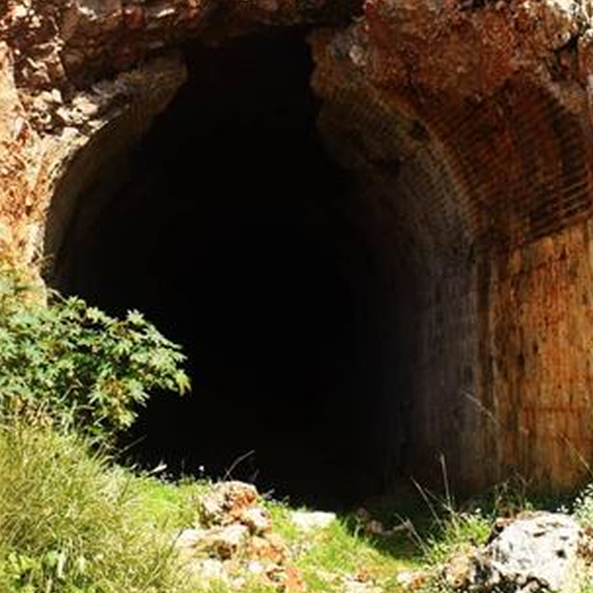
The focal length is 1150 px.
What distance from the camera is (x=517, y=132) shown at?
9.88m

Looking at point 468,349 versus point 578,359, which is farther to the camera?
point 468,349

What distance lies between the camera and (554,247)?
31.3 feet

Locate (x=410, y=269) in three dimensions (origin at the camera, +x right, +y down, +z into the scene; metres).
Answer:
(1.36, -0.34, 13.86)

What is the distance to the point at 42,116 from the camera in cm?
1058

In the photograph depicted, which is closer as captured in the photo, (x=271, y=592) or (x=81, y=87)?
(x=271, y=592)

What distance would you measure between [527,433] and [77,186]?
505 centimetres

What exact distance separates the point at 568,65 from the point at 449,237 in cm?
343

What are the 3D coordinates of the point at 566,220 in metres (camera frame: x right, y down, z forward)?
(2.18, -0.62, 9.31)

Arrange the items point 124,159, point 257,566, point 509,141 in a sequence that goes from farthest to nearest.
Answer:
point 124,159 > point 509,141 > point 257,566

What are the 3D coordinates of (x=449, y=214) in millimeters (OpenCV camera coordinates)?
(1569, -850, 11826)

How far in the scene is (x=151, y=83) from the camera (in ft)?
37.2

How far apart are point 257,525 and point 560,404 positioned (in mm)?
2596

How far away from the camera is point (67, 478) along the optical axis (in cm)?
619

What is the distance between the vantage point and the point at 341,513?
11.5 m

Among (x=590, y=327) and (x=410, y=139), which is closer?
(x=590, y=327)

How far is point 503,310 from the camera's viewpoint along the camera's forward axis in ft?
34.6

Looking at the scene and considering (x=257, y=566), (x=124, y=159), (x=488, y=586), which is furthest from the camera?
(x=124, y=159)

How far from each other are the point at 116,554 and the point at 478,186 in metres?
6.07

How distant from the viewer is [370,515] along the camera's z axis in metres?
10.8

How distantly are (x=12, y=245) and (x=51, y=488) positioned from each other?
4115mm

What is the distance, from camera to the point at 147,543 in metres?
6.23

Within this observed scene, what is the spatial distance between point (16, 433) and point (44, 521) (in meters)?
0.64
